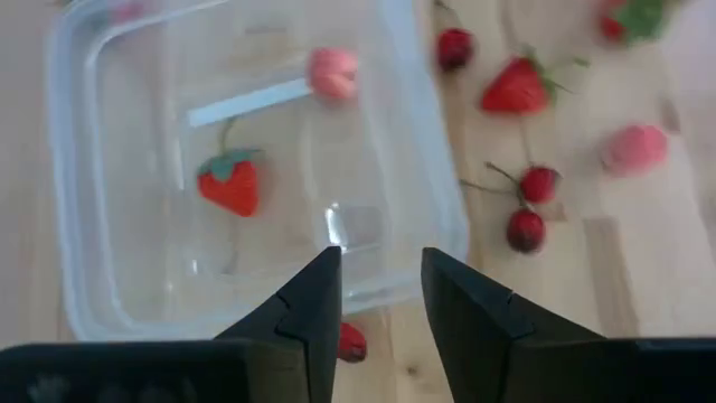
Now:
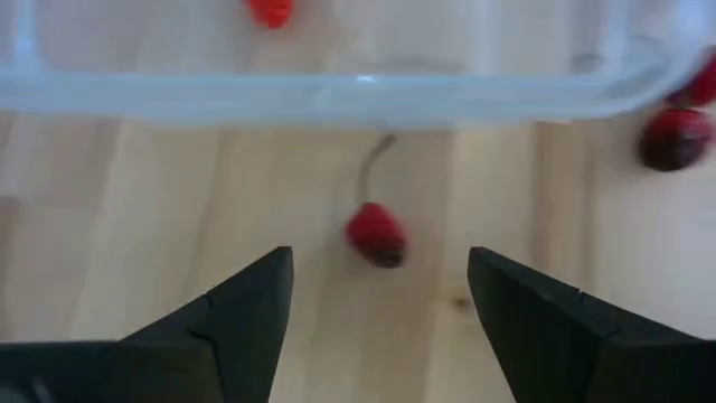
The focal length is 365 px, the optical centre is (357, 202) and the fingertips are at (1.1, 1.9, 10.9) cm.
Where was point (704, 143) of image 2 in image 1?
[539, 235]
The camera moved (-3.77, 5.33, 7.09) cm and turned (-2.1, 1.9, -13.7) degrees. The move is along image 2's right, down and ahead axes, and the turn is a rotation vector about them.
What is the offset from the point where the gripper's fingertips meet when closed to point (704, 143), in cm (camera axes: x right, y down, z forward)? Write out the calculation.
Match in image 1: (539, 235)
Lens distortion: small
Corrected for the turn = (539, 235) rotated by (2.1, -1.9, 13.7) degrees = (512, 261)
Parallax in x = 512 − 704 = -192 px
Pixels from centre = 512 − 357 = 155 px
Depth = (focal length × move right − pixels from centre × move ahead) / parallax = (365 × (-3.77) − 155 × 7.09) / (-192) = (-1376.05 − 1098.95) / (-192) = -2475 / (-192) = 12.9 cm
Right of the camera = (x − centre x) × depth / focal length = (704 − 357) × 12.9 / 365 = 12.3 cm
Down from the camera = (y − centre y) × depth / focal length = (143 − 202) × 12.9 / 365 = -2.1 cm
Offset = (right, down, depth) − fingertips = (12.3, -2.1, 12.9) − (1.1, 1.9, 10.9) = (11.2, -4.0, 2.0) cm
Would closing now pinch that exact spot? no
